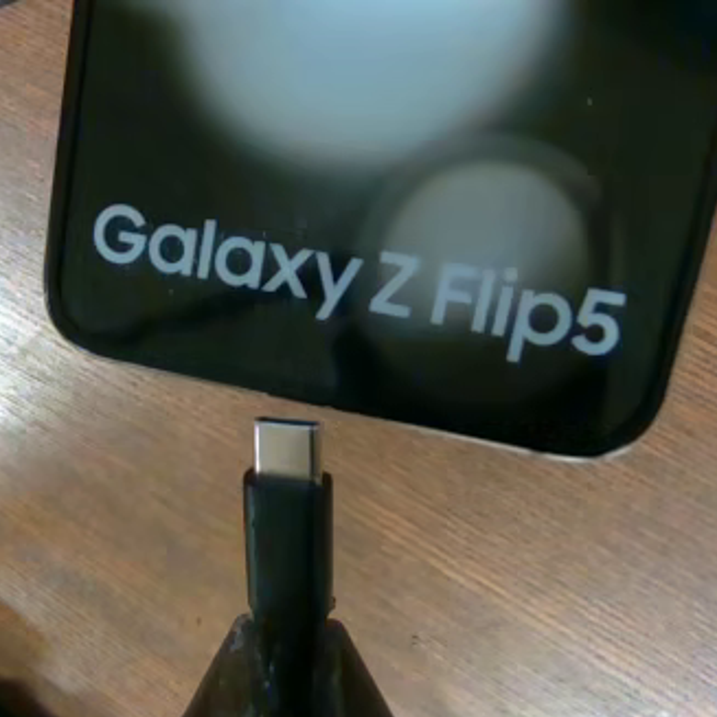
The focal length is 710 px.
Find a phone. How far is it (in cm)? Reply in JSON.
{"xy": [387, 187], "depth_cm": 7.6}
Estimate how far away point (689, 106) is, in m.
0.07
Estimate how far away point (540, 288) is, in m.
0.07
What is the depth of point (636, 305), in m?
0.07
